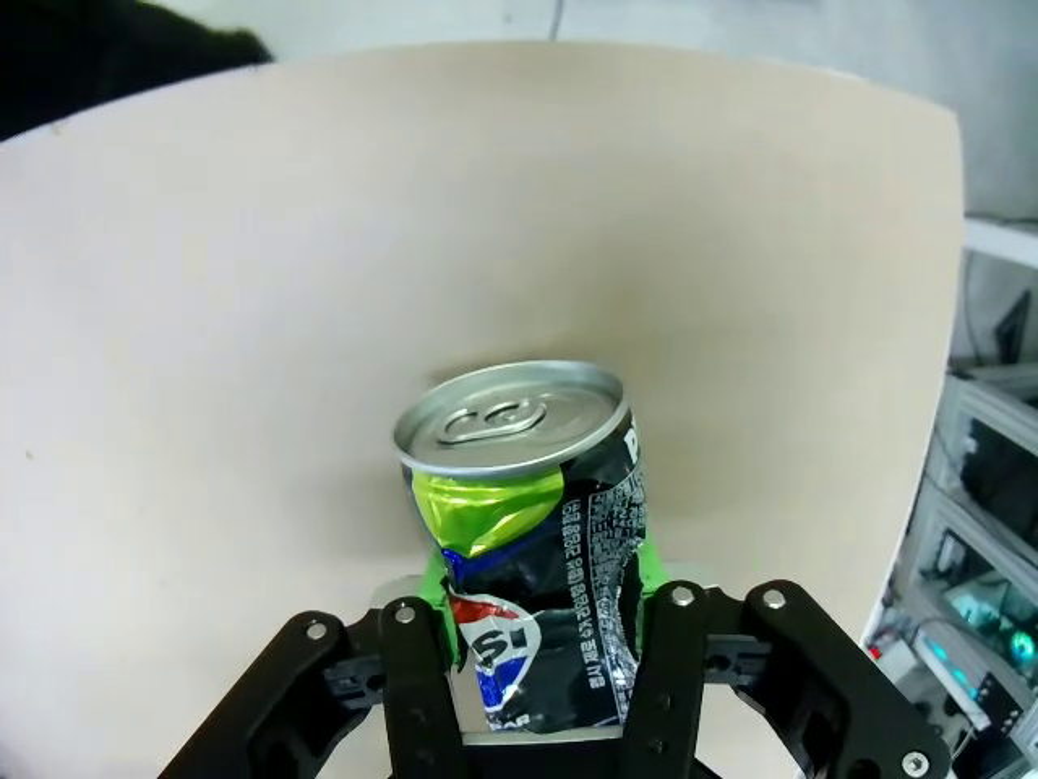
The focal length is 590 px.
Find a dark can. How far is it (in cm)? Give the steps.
Position in the image: (521, 450)
Endpoints: (448, 578), (645, 516)
Size in pixels = √((645 - 448)² + (578 - 516)²) = 207 px
Physical size ≈ 4.4 cm
Distance = focal length × physical size / size in pixels = 590 × 4.4 / 207 = 12.5 cm
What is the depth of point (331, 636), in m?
0.103
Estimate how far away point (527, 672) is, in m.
0.127
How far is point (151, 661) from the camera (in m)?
0.176
